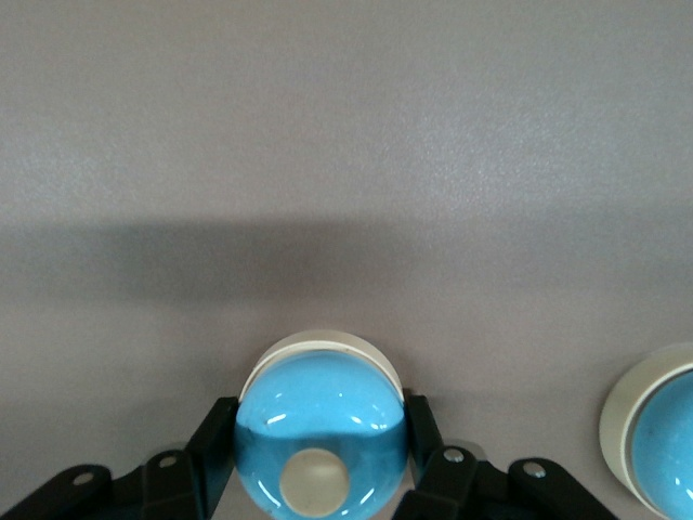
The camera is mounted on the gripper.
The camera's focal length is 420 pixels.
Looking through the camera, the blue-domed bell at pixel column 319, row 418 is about 12 cm away.
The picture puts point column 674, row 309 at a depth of 15 cm.
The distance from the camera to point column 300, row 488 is 11 cm.
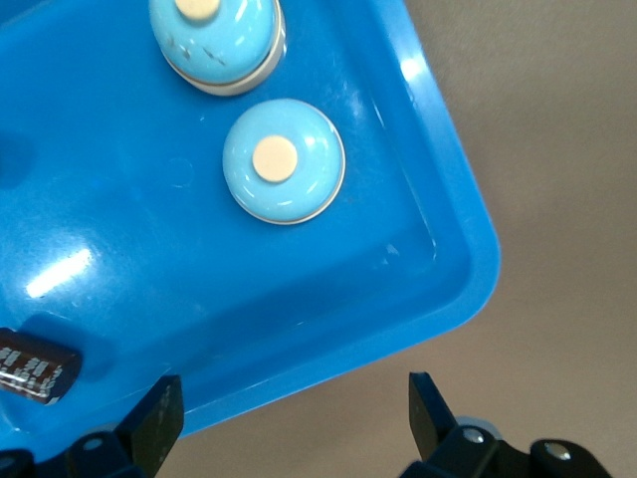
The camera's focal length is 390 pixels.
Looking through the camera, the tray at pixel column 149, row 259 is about 22 cm away.
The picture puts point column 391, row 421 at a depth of 24 cm.
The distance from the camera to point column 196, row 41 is 17 cm.
